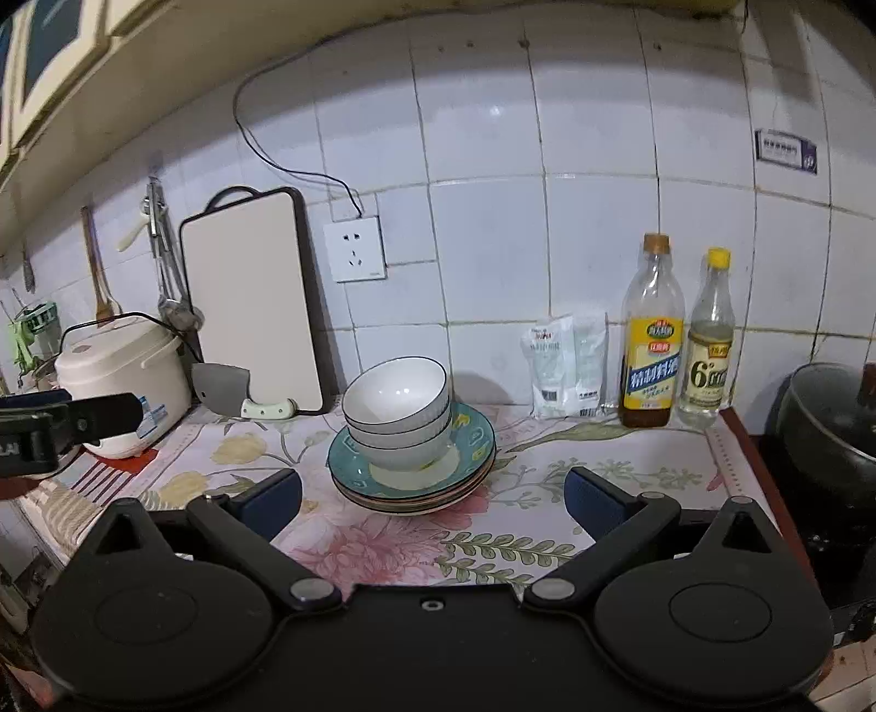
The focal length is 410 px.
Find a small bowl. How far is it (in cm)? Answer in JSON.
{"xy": [403, 394], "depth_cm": 46.5}
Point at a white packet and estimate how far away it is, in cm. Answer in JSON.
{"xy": [564, 352], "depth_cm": 52.6}
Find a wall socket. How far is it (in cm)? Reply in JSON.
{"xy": [354, 246], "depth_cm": 55.9}
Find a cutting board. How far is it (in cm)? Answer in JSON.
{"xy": [241, 251], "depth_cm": 58.4}
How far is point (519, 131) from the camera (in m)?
0.434
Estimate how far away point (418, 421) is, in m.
0.405
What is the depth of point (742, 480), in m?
0.384
